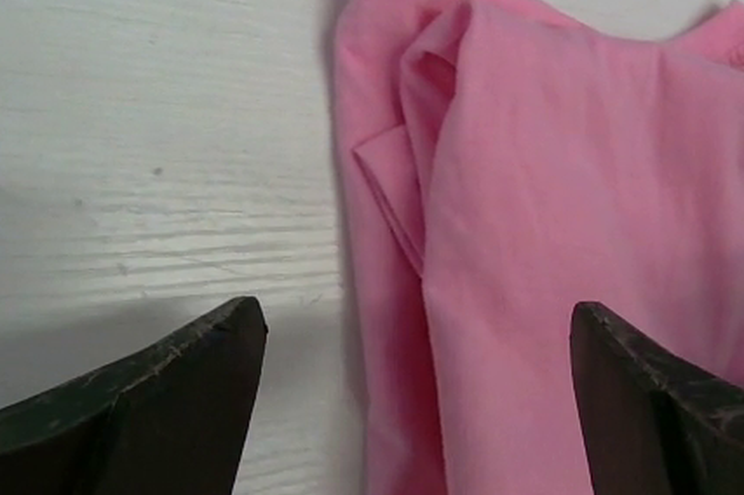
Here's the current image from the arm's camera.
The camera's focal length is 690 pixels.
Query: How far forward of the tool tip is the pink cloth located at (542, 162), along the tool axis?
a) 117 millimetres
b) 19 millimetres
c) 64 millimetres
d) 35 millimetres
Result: c
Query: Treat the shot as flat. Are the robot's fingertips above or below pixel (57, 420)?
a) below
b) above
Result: b
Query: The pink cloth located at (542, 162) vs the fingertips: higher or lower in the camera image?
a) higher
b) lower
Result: a
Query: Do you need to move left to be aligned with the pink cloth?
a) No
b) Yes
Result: a
